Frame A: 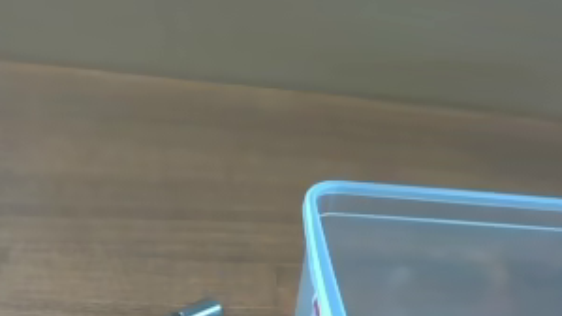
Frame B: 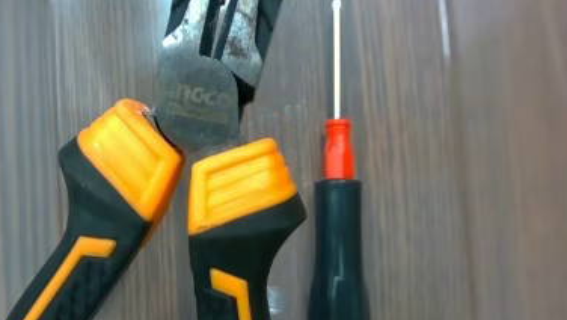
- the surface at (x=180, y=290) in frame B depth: 7.5 inches.
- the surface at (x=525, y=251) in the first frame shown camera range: 12.7 inches.
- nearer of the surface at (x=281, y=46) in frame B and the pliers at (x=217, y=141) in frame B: The pliers at (x=217, y=141) in frame B.
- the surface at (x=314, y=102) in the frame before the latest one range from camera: 24.3 inches.
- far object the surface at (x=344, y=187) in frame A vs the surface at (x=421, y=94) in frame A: The surface at (x=421, y=94) in frame A.
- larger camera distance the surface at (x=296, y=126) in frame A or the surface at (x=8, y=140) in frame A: The surface at (x=296, y=126) in frame A.
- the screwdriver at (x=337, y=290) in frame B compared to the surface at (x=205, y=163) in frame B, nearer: The surface at (x=205, y=163) in frame B.
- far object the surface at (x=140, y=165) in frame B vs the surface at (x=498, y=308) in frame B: The surface at (x=498, y=308) in frame B.
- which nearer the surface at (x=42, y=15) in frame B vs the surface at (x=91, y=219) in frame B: The surface at (x=91, y=219) in frame B.
